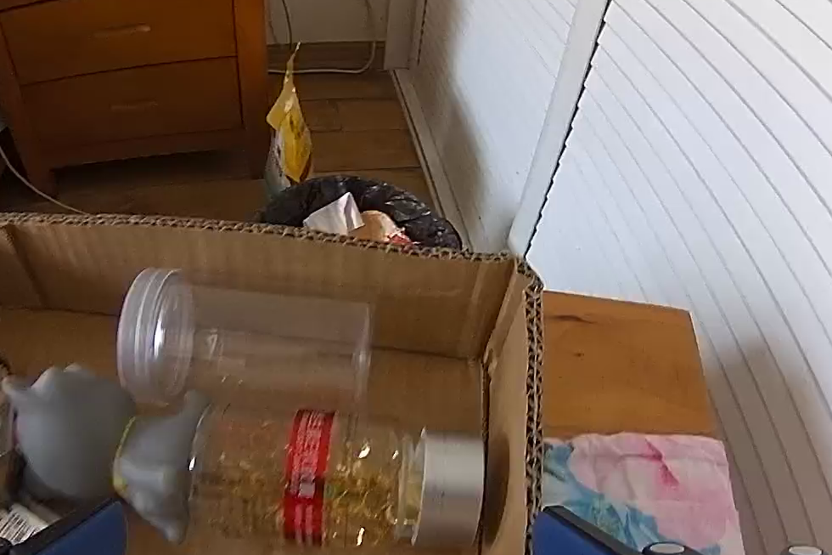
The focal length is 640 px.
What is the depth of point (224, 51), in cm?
90.5
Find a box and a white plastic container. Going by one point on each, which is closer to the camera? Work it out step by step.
Box: at (35, 289), depth ~ 26.6 cm
White plastic container: at (299, 350), depth ~ 21.9 cm
Compare the depths: 21.9 < 26.6
Answer: white plastic container
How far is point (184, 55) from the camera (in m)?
0.901
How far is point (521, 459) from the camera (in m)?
0.180
